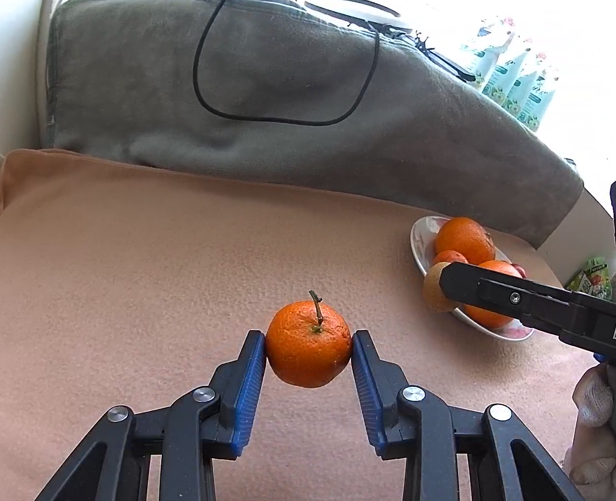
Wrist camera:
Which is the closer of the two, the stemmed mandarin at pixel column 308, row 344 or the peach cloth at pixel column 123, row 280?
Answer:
stemmed mandarin
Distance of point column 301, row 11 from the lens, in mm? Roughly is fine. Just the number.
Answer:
194
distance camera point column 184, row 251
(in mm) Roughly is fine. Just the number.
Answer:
219
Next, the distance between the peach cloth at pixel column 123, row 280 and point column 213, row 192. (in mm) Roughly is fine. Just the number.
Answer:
135
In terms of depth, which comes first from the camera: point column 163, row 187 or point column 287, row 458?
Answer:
point column 287, row 458
